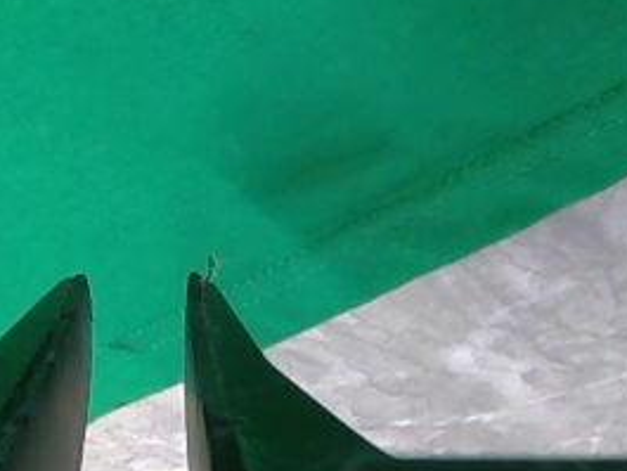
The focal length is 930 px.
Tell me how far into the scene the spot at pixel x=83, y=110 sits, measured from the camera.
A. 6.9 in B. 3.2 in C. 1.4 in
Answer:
A
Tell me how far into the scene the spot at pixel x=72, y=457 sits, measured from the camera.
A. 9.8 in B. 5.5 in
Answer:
B
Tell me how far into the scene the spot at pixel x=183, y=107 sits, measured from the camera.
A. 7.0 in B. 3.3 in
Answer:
A
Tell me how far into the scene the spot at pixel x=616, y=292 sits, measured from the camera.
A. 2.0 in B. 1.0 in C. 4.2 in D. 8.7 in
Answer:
D
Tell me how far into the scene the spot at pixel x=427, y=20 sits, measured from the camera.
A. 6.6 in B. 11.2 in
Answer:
A
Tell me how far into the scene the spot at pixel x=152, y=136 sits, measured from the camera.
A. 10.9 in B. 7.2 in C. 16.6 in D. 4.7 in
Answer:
B
